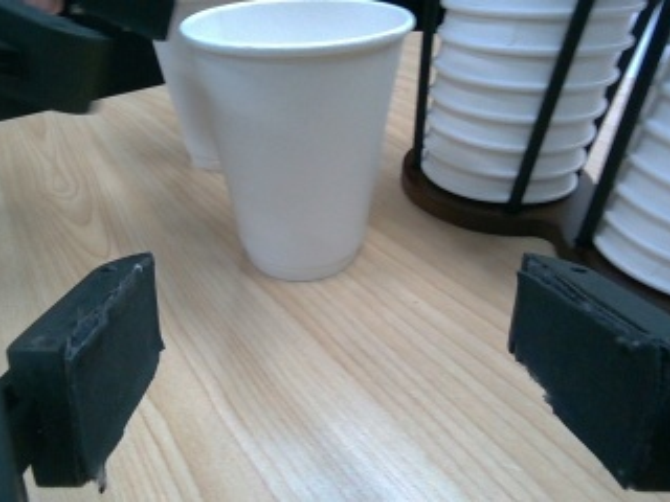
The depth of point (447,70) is 23.3 cm.
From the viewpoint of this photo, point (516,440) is 15.7 cm away.
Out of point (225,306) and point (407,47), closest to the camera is point (225,306).
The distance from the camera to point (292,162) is 17.8 cm.
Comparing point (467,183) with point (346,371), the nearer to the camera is point (346,371).
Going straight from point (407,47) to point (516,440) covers 49.7 cm.
